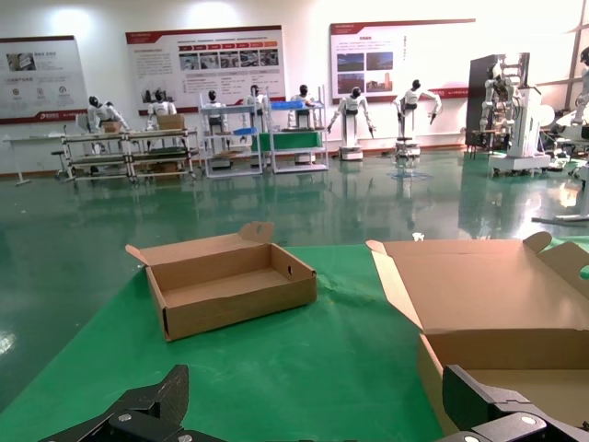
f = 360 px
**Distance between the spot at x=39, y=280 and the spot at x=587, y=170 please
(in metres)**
4.137 m

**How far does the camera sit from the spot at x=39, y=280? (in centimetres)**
233.0 cm

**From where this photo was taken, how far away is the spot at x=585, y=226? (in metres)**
2.783 m

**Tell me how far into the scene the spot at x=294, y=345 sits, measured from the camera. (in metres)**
0.493 m

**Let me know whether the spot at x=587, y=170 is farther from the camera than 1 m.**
Yep

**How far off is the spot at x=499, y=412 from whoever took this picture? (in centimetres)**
11.6 cm

